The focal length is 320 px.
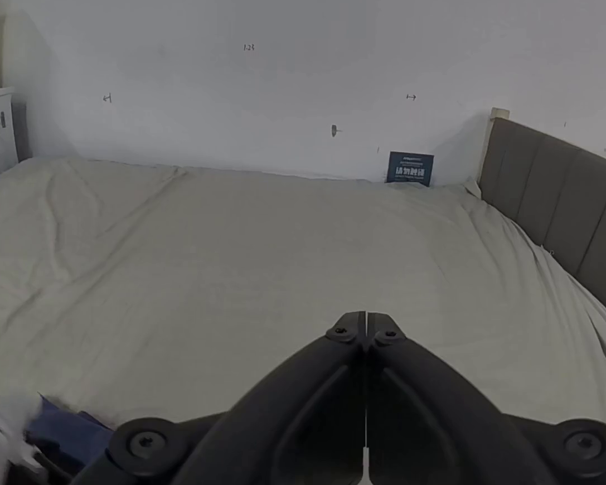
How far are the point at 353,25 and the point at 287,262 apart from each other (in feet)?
2.765

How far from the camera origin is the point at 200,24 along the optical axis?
0.950 meters

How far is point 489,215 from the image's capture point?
0.840 metres

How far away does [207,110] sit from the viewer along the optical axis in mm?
1111

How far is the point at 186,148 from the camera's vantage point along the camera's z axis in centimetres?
119.4

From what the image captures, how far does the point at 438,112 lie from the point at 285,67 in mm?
597

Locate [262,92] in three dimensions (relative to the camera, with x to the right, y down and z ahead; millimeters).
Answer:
(-165, -535, 1062)

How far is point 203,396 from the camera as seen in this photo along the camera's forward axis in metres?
0.409

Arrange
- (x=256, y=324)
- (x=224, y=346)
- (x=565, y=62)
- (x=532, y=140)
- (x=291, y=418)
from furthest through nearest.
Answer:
(x=565, y=62) → (x=532, y=140) → (x=256, y=324) → (x=224, y=346) → (x=291, y=418)

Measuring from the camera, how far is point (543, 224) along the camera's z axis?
647 mm

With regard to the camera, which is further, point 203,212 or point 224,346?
point 203,212

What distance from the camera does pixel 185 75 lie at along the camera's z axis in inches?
41.33

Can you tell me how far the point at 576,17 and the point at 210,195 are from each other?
1615 mm

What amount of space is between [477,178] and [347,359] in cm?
121.0

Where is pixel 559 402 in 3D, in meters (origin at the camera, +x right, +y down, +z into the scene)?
(0.355, 0.265, 0.330)

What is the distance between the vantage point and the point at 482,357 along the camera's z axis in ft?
1.438

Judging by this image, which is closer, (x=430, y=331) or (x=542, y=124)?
(x=430, y=331)

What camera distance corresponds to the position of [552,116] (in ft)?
3.170

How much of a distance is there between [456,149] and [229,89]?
2.991ft

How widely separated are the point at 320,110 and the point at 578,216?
2.963 feet

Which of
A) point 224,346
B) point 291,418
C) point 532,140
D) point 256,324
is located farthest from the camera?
point 532,140

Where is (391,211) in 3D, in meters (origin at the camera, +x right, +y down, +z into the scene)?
(0.261, -0.090, 0.908)
